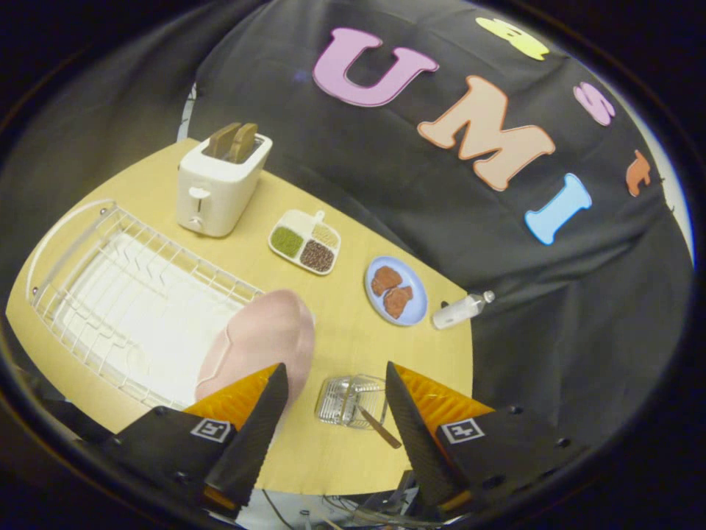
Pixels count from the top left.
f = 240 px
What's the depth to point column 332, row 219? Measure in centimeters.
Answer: About 69.2 centimeters.
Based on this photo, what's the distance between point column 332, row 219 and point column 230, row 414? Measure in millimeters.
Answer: About 657 millimeters.
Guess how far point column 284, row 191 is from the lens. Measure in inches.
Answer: About 26.2 inches.
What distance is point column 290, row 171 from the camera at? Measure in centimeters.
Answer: About 79.6 centimeters.
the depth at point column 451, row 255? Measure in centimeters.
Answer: About 90.2 centimeters.
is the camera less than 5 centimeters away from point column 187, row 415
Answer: No.
